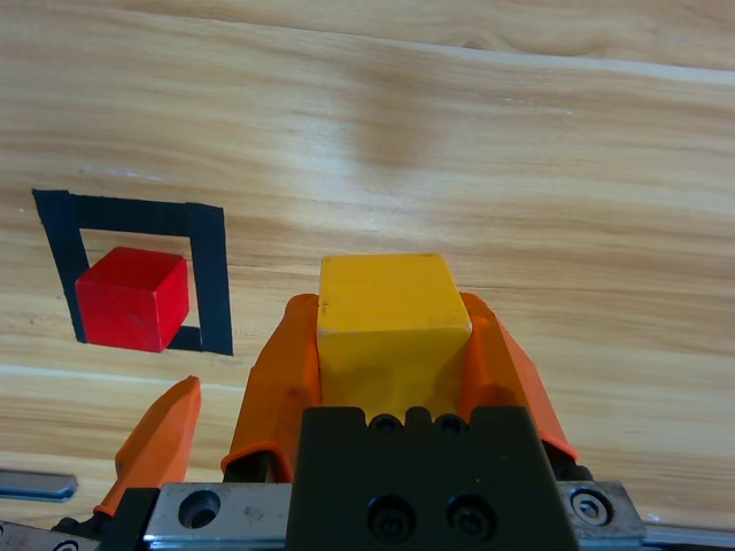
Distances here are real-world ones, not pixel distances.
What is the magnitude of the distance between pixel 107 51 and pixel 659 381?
14.41 inches

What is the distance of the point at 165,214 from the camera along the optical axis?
0.796 feet

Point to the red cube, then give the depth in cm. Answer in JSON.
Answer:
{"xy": [132, 299], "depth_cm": 22.2}

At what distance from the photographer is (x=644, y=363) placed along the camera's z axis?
28.6 centimetres

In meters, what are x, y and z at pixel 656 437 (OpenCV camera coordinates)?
(0.208, 0.110, 0.321)

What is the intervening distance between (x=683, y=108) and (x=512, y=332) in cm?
14.3

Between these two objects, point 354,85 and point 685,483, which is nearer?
point 354,85

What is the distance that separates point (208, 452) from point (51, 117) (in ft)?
0.81

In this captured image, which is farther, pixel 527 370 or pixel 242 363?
pixel 242 363

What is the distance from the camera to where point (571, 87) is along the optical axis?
20.4 cm

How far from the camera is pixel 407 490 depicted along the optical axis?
6.7 centimetres

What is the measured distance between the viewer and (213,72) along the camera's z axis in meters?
0.21

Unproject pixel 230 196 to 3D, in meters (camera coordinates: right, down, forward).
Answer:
(-0.072, -0.046, 0.237)

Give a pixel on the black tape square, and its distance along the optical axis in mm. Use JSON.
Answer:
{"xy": [208, 264], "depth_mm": 258}

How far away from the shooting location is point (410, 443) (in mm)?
75

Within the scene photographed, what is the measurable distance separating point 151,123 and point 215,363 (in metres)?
0.15

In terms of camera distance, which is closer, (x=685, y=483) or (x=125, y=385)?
(x=125, y=385)

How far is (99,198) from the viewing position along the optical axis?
0.24 meters

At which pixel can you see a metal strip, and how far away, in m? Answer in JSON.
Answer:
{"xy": [35, 483], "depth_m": 0.355}

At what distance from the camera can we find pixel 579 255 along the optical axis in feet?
0.81

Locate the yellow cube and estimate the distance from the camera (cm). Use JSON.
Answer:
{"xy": [389, 323], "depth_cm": 11.6}
